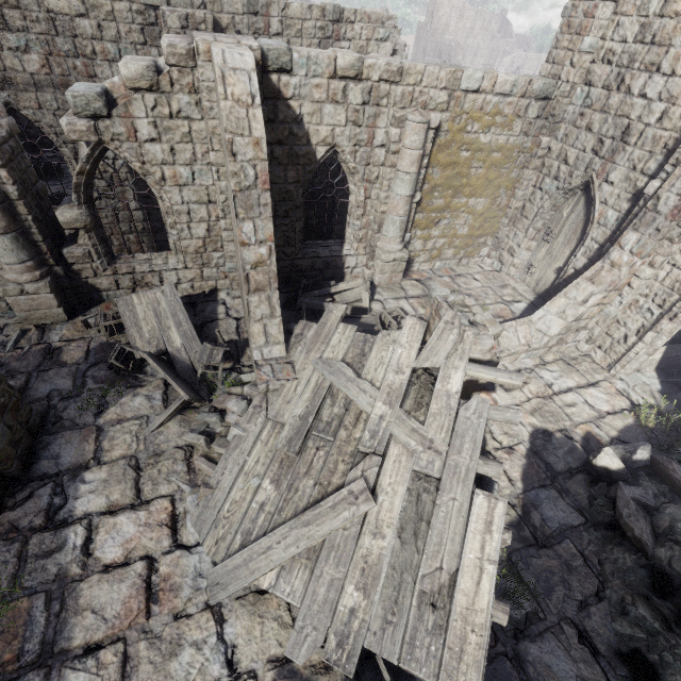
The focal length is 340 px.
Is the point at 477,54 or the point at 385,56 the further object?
the point at 477,54

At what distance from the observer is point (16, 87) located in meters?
9.05

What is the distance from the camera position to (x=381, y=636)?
15.3 ft

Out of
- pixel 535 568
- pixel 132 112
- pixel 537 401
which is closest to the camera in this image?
pixel 535 568

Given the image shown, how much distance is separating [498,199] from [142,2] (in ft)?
38.5

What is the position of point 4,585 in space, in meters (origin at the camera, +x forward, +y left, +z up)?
(5.12, 5.05, -3.69)

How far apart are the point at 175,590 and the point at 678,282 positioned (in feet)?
40.5

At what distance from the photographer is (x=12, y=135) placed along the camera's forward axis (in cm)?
735

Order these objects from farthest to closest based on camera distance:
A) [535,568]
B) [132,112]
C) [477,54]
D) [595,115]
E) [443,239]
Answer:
[477,54]
[443,239]
[595,115]
[132,112]
[535,568]

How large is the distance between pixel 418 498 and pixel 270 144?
28.1ft

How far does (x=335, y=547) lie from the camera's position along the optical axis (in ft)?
17.4

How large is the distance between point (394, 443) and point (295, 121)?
7804mm

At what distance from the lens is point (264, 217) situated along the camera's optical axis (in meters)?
6.78

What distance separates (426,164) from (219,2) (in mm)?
7103

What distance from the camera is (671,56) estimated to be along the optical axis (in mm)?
7762

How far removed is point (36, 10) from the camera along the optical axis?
8273mm

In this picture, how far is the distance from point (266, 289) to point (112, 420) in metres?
4.29

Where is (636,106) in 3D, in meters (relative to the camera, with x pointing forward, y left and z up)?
(8.53, -7.42, 5.85)

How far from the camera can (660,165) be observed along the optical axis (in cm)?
825

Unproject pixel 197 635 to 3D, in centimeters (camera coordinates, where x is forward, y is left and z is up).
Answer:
(496, 209, -430)

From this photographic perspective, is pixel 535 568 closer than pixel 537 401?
Yes

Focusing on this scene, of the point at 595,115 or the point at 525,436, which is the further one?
the point at 595,115

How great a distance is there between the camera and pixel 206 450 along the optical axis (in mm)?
6934
